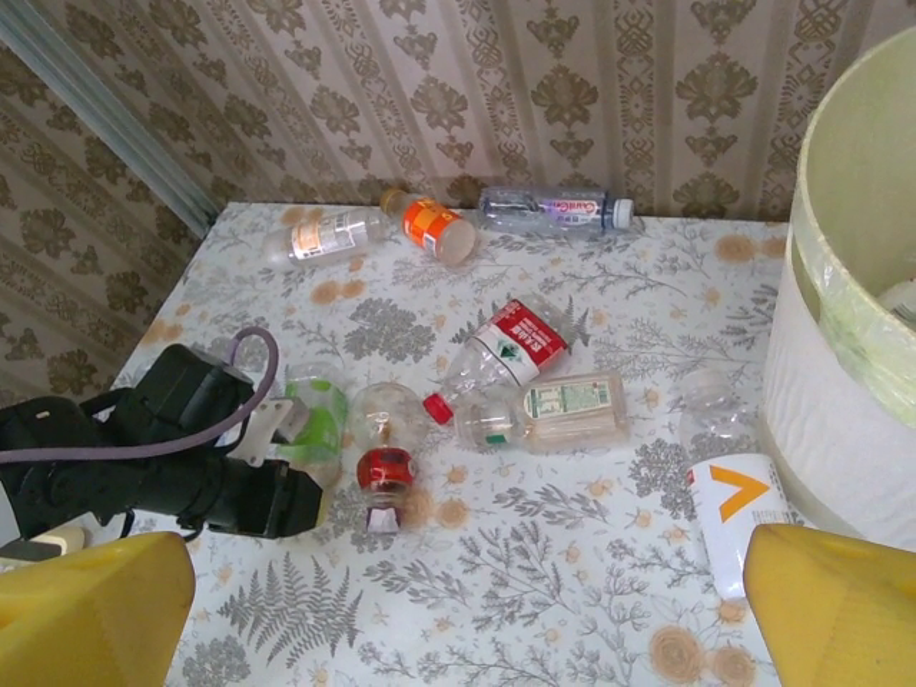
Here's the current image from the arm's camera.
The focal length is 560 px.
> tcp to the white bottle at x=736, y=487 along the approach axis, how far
263mm
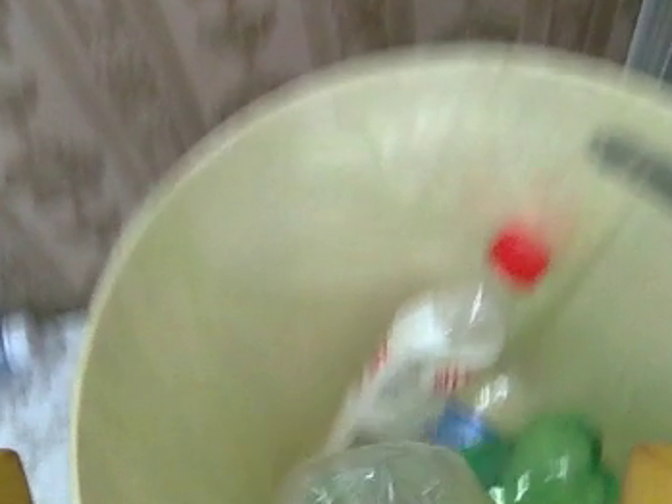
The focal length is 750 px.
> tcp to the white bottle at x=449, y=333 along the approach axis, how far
249mm
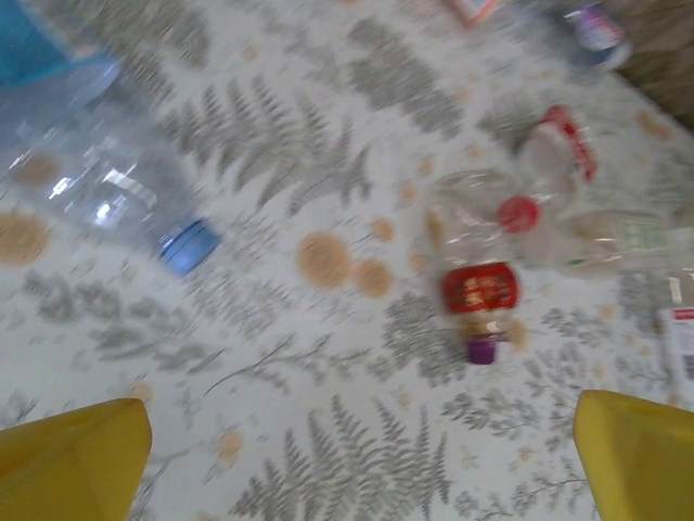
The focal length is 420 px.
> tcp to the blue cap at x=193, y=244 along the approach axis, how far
127mm
